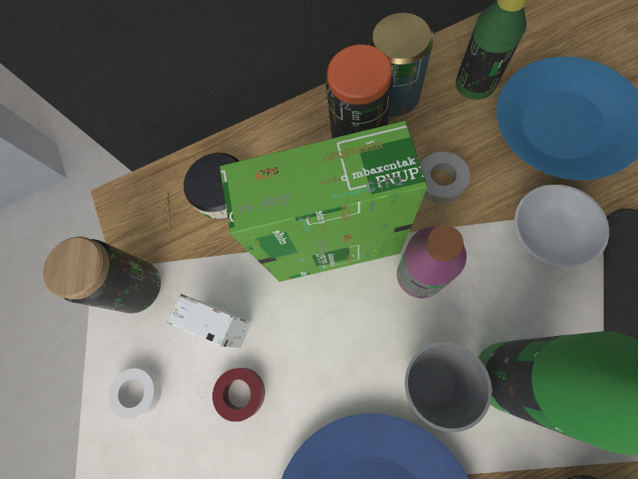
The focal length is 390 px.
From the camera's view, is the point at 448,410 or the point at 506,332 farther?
the point at 506,332

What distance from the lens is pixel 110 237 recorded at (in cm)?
52.9

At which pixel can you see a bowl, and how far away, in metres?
(562, 226), 0.471 metres

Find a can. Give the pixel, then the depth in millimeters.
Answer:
(405, 57), 438 millimeters

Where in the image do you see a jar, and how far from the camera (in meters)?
(100,276), 0.385 meters

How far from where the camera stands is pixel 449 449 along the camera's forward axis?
41.7 cm

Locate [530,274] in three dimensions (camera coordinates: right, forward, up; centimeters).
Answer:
(25.2, 46.2, -4.2)

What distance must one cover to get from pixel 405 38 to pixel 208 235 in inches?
13.53

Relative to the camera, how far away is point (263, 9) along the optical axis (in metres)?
0.60

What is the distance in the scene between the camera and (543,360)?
28.3 centimetres

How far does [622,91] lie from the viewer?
0.50 m

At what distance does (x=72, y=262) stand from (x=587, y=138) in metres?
0.63

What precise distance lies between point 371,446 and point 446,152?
0.36 meters

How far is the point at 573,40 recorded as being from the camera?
55.1 cm

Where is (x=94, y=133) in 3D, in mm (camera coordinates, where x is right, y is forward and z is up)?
(-390, 666, 184)

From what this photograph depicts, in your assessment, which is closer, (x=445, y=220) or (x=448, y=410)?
(x=448, y=410)

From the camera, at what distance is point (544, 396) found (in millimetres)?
275

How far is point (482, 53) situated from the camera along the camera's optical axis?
464 mm

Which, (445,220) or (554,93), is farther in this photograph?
(554,93)

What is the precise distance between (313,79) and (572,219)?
54.1 centimetres
